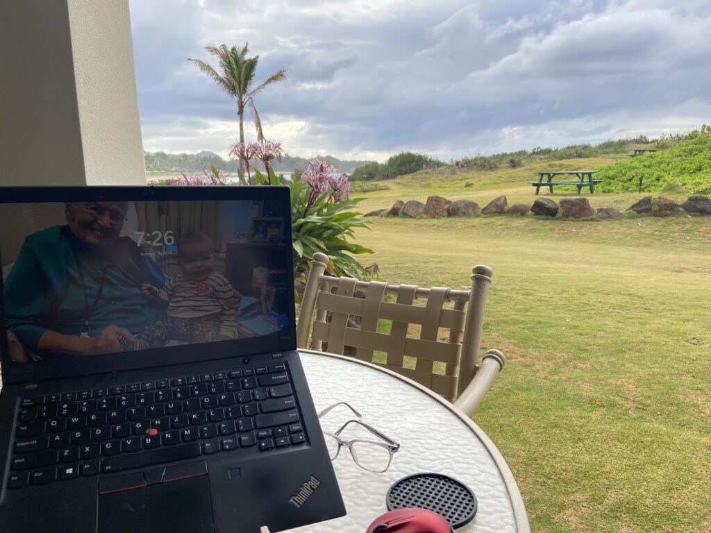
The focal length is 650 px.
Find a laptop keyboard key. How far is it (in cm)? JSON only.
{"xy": [151, 457], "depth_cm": 63.0}
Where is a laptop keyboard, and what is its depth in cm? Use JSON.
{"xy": [153, 424], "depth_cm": 65.6}
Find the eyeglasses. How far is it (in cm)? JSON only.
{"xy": [360, 445], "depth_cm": 76.1}
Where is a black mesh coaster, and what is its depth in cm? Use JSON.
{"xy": [435, 497], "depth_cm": 64.0}
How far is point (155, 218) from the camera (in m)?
0.703
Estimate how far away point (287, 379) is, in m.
0.728
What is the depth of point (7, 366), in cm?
67.2
